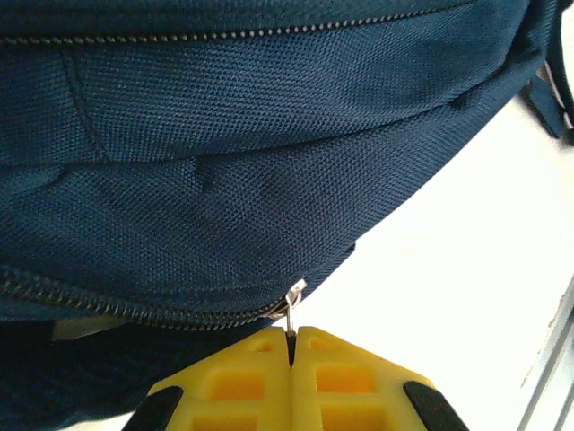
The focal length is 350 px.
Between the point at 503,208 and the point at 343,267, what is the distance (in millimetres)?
121

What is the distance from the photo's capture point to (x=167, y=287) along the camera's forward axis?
0.091 meters

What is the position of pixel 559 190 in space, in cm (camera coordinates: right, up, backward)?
(18.7, 1.7, -24.1)

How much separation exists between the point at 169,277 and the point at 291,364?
1.52 inches

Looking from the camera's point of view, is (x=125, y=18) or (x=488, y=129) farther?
(x=488, y=129)

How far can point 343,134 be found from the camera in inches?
3.64

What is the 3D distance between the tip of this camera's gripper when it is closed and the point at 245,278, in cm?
2.2

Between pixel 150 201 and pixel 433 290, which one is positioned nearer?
pixel 150 201

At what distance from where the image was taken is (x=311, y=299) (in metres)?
0.157

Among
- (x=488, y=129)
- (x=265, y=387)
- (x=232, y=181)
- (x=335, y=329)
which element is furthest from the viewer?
(x=488, y=129)

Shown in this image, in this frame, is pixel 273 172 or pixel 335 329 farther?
pixel 335 329

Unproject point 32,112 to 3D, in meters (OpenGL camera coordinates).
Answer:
(-0.051, 0.020, -0.070)

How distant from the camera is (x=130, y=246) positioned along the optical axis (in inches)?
3.41

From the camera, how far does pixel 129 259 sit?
8.7cm

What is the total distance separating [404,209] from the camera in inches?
7.20

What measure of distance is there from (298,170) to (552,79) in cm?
24.0

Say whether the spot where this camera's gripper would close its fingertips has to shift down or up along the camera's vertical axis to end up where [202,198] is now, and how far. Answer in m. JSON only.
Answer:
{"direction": "up", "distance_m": 0.039}

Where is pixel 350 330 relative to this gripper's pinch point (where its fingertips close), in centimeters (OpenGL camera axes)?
(2.8, -1.9, -7.1)

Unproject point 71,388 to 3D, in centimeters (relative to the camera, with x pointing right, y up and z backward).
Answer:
(-6.2, -4.9, -10.0)

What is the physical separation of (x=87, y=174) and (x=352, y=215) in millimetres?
68

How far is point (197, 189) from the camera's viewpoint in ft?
0.282

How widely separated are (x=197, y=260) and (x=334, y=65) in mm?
60

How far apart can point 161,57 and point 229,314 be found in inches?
2.63

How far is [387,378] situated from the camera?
6.5 cm

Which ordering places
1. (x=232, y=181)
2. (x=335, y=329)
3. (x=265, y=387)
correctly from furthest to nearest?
(x=335, y=329)
(x=232, y=181)
(x=265, y=387)

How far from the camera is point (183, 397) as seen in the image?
6.0 centimetres

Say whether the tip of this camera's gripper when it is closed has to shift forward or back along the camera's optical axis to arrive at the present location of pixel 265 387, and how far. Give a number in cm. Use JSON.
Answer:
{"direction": "back", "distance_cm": 2.9}
